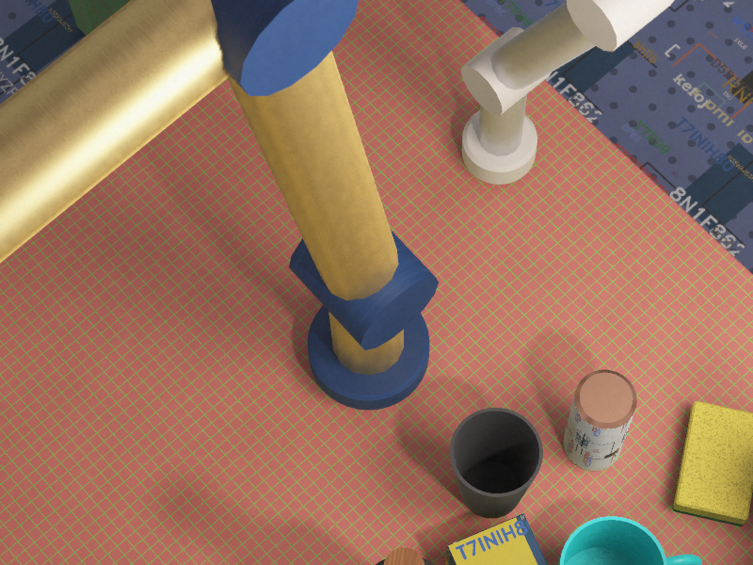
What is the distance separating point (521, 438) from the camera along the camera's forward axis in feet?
5.231

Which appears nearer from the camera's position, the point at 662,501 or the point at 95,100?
the point at 95,100

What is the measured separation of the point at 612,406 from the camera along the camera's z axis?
154.8cm

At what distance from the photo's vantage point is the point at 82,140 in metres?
0.977

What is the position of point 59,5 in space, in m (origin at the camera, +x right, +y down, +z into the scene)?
(-0.493, -0.432, 2.851)

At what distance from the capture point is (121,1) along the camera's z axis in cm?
275.8

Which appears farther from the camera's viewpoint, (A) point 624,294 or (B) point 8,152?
(A) point 624,294

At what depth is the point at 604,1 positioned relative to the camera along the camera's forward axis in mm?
1334

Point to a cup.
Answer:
(495, 460)

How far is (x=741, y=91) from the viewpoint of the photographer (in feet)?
9.088

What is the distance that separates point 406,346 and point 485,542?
0.208m

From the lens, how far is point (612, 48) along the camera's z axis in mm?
1360

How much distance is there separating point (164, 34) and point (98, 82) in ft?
0.144

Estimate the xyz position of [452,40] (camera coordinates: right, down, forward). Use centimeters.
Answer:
(7.6, -24.2, 183.8)

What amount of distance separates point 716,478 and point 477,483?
0.701ft

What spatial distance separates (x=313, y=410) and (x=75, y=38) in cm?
130.4

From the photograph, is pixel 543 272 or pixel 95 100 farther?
pixel 543 272

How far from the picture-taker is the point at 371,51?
72.24 inches
